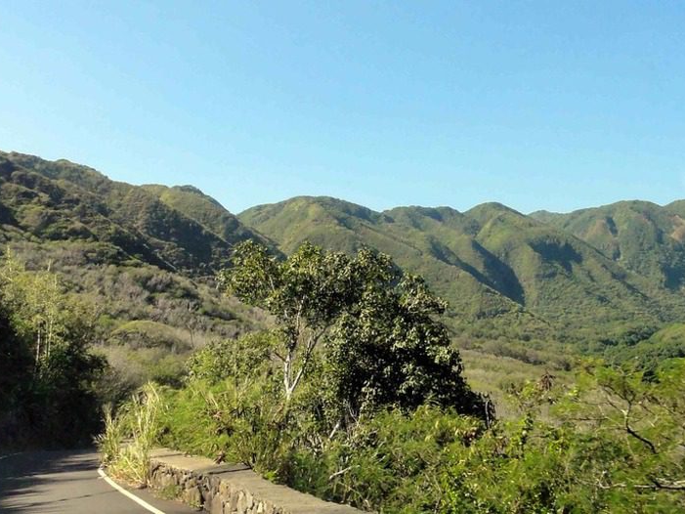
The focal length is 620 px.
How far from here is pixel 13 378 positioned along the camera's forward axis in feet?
101

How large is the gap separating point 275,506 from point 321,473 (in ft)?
8.97

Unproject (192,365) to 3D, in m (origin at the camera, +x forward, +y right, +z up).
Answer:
(21.06, -5.09, -3.71)

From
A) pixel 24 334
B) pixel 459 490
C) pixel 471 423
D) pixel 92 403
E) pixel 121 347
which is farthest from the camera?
pixel 121 347

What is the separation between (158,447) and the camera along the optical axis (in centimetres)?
1342

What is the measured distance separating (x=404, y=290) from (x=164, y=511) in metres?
10.9

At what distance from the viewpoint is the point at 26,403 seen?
32087 millimetres

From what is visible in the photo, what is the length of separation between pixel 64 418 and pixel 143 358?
1223 centimetres

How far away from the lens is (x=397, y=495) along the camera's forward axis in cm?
818

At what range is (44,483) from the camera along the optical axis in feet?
48.2

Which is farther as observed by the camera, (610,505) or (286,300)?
(286,300)

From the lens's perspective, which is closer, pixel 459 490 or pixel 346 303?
pixel 459 490

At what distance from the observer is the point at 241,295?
17.1 metres

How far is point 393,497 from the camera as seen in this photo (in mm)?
8231

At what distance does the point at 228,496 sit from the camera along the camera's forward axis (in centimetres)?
817

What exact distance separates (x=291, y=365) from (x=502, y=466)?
11132 mm

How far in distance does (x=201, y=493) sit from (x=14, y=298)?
27.9 m

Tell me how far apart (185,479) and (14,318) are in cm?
2537

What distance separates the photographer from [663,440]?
438cm

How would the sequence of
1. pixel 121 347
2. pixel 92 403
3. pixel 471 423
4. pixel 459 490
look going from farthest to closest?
pixel 121 347 > pixel 92 403 > pixel 471 423 > pixel 459 490

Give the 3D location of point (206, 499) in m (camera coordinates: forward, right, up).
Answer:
(8.98, -1.97, -3.53)

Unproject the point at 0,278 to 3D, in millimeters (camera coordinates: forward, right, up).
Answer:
(30976, -17028, -1053)

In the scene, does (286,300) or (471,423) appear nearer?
(471,423)
